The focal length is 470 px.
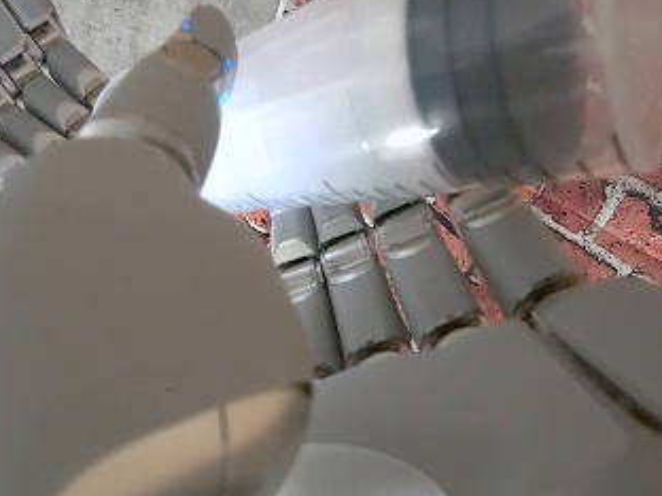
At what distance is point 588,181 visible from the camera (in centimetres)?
52.9

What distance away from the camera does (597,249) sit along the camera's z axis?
1.639ft

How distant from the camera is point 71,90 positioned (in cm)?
23.6

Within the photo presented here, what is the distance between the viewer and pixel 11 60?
0.745ft

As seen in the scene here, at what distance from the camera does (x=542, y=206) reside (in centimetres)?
56.5

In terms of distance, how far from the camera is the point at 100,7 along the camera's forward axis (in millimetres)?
721

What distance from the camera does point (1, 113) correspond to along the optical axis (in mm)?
228

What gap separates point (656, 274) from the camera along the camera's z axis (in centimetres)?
45.5
